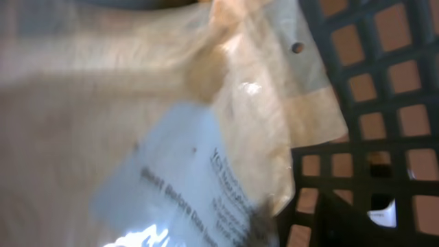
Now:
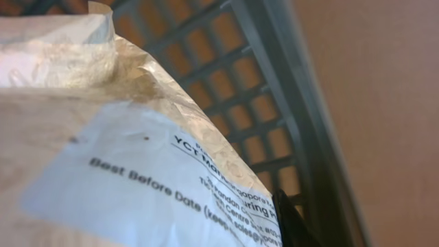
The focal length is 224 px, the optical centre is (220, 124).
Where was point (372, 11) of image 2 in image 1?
out of view
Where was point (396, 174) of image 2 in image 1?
out of view
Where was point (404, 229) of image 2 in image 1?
out of view
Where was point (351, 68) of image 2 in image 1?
out of view
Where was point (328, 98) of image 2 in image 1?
out of view
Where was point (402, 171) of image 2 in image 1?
out of view
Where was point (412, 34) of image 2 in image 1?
out of view
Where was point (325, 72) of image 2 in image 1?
out of view
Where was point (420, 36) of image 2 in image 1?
out of view
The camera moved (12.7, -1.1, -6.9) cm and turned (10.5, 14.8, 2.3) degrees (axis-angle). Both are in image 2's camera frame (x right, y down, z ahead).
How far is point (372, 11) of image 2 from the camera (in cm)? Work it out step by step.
Same point in image 1: out of view, so can't triangulate
Depth by eye ≈ 36.7 cm
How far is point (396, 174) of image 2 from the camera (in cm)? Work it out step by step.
Same point in image 1: out of view, so can't triangulate
Depth by eye ≈ 52.6 cm
